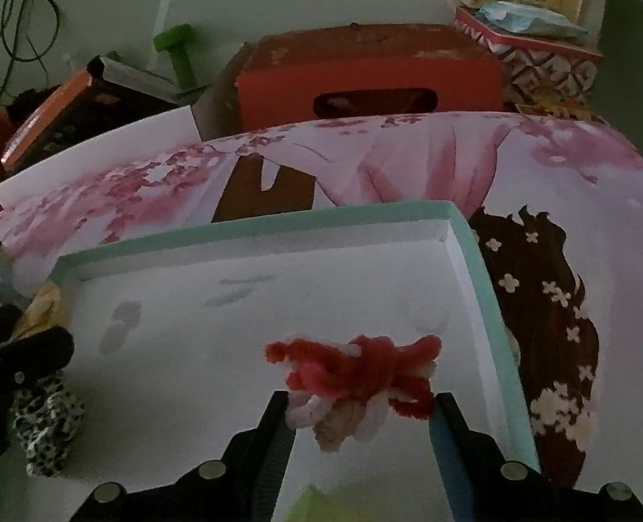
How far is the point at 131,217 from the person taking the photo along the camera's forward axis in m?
0.30

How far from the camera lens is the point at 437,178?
0.872ft

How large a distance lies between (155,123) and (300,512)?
1.364 ft

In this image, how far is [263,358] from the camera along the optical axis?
0.18m

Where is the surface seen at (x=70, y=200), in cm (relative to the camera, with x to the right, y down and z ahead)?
(-30.1, -8.1, 36.1)

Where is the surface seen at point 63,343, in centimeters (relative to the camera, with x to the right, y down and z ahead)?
(-11.8, 3.2, 13.3)

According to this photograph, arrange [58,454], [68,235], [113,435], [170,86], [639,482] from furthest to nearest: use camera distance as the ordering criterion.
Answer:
[170,86] → [68,235] → [113,435] → [58,454] → [639,482]

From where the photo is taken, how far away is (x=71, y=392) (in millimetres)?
164

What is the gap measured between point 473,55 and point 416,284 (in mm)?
367

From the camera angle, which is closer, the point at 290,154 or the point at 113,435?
the point at 113,435

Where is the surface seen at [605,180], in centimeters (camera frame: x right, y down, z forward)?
(24.0, -7.8, 24.3)

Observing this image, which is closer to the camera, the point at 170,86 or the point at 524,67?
the point at 524,67

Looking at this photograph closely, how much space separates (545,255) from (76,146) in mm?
523

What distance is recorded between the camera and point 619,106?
1.927 ft

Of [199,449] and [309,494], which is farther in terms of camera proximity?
[199,449]

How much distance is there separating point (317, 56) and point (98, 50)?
19.44 inches

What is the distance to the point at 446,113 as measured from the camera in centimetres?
34.5

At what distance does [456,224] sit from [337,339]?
9.4cm

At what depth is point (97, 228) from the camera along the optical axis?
307mm

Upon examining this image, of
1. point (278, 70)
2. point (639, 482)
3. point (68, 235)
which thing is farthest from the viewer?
point (278, 70)

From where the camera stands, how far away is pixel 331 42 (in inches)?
18.20

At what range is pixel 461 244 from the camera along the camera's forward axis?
193 millimetres

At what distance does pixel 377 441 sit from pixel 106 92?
1.557 feet
